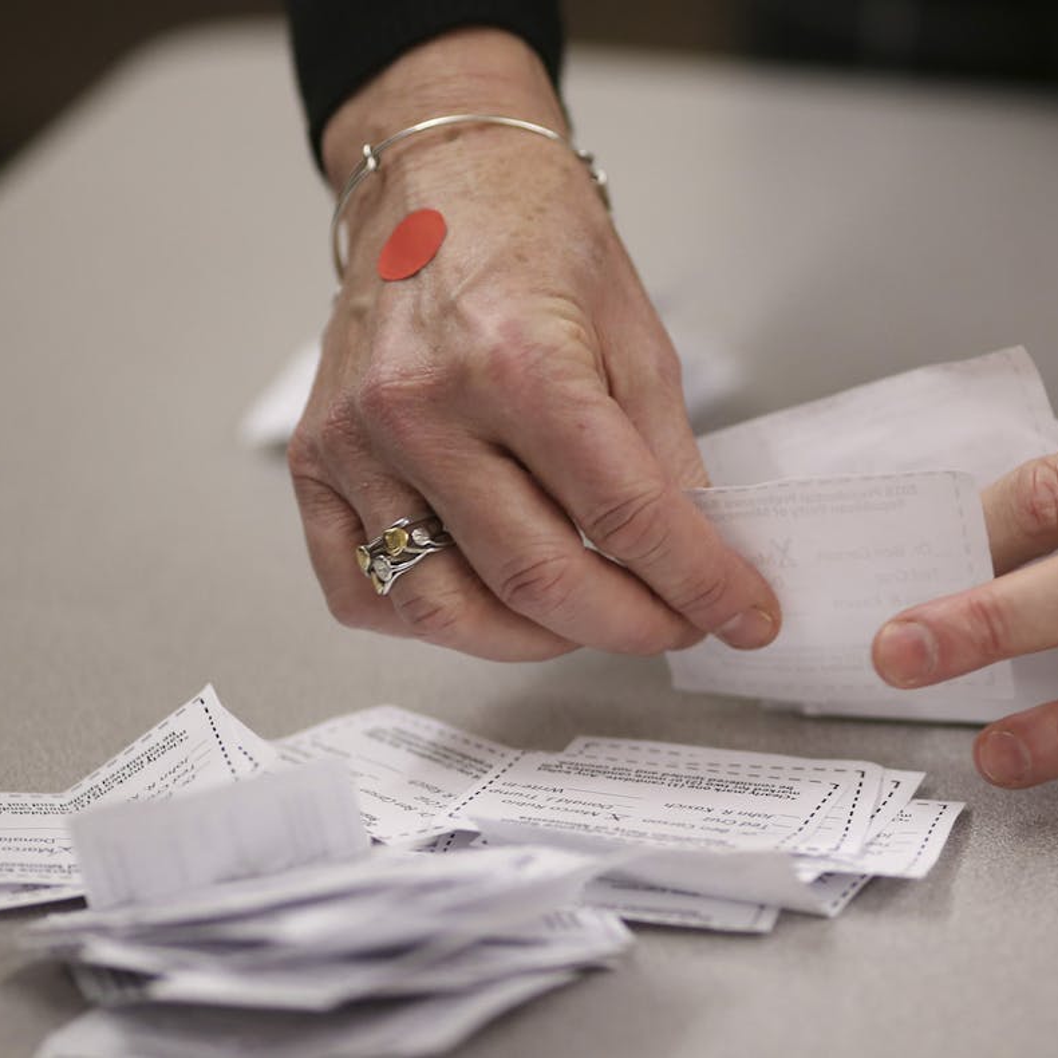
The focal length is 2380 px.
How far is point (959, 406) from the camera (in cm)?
55.9
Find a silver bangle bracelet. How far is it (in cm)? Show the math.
Position in the image: (430, 126)
Opposite edges: (342, 188), (564, 135)
Size in pixels = √((564 - 342)² + (188 - 135)²) = 228 px
Physical size ≈ 5.9 cm
Distance = focal length · physical size / size in pixels = 2380 · 5.9 / 228 = 61.6 cm
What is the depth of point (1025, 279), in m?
0.806
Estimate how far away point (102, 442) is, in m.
0.725
